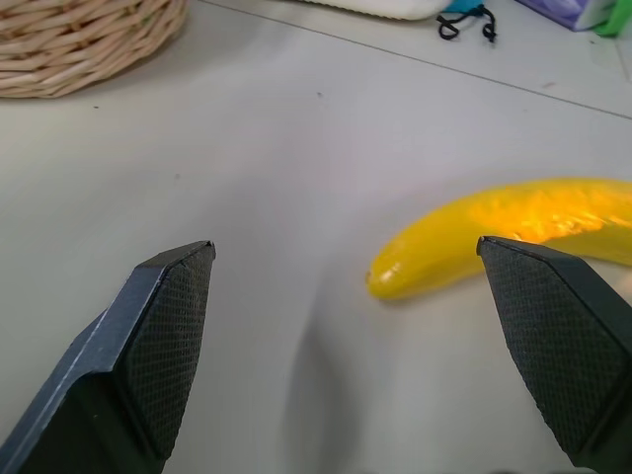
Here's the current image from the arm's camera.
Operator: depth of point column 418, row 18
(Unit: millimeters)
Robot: That's 318 millimeters.
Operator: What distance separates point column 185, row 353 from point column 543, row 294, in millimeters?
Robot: Roughly 71 millimeters in a straight line.
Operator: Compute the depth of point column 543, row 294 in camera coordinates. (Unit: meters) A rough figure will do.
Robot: Approximately 0.07 meters.
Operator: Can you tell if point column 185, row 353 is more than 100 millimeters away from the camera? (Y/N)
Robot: N
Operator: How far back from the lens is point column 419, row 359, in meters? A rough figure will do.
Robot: Estimated at 0.14 meters.
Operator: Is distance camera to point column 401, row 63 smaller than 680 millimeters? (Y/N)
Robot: Y
